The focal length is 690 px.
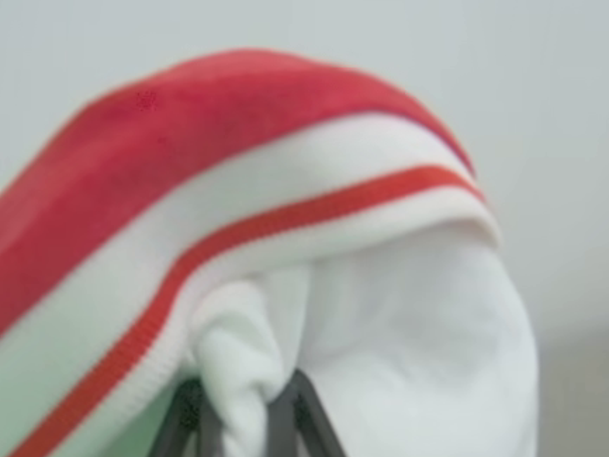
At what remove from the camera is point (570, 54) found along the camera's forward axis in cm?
84.3

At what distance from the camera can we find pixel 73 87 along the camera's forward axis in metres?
0.501

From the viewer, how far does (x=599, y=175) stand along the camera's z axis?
0.983 meters

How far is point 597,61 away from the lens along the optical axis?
87.7cm

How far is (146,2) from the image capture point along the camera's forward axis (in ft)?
1.692

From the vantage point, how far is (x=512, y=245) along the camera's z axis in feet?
3.029

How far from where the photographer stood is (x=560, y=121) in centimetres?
88.2

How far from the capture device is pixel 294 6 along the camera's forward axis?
0.597 m

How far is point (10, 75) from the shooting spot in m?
0.470
